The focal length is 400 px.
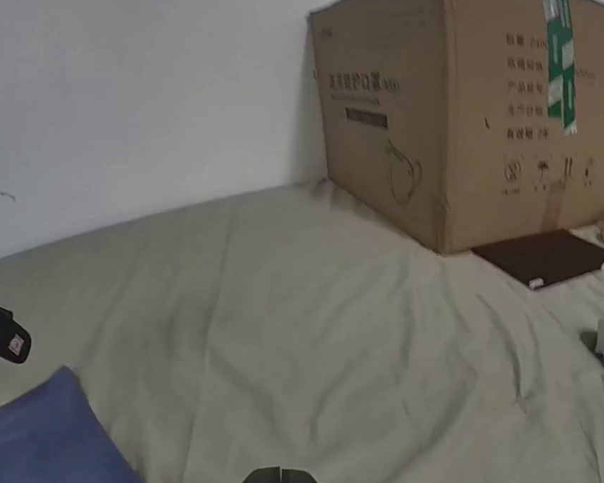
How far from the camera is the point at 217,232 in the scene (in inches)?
34.12

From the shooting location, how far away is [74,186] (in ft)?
3.304

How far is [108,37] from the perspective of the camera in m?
0.907

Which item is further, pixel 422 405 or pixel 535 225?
pixel 535 225

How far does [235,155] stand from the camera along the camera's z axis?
44.36 inches

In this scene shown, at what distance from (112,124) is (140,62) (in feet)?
0.601

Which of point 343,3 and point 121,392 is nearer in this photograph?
point 121,392

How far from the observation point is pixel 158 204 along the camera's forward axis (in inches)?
43.46

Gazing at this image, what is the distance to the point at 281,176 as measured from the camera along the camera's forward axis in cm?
119.0

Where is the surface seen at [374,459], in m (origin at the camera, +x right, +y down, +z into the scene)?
(0.068, 0.192, 0.321)

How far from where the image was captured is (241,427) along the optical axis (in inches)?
14.49

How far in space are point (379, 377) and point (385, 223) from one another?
46.7 centimetres

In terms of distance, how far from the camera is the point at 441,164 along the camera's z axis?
64.3cm

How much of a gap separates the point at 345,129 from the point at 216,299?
23.68 inches

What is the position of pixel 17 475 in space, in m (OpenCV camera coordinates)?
(-0.303, 0.238, 0.305)

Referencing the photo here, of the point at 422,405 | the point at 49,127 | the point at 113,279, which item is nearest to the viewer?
the point at 422,405

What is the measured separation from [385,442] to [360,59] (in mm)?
770

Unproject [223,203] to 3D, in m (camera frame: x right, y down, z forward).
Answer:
(-0.208, -0.103, 1.062)

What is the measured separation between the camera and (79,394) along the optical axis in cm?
42.0

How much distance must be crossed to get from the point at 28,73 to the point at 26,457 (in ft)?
3.185

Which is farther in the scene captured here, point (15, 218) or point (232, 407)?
point (15, 218)

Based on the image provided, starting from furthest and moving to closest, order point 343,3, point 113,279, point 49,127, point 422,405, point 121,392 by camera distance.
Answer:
point 49,127
point 343,3
point 113,279
point 121,392
point 422,405

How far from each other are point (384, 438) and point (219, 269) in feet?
1.451
